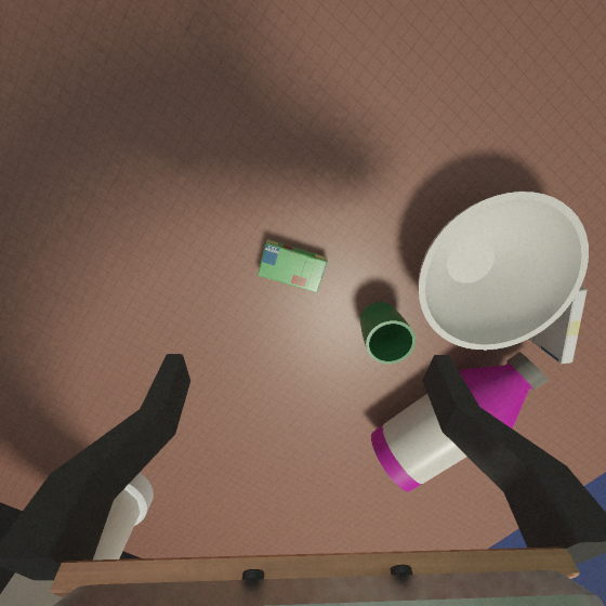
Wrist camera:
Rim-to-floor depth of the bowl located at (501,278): 46mm
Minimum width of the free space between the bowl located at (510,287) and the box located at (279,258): 69mm
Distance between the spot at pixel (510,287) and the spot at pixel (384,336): 108mm
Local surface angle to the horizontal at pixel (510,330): 67°
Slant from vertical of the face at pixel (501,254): 48°
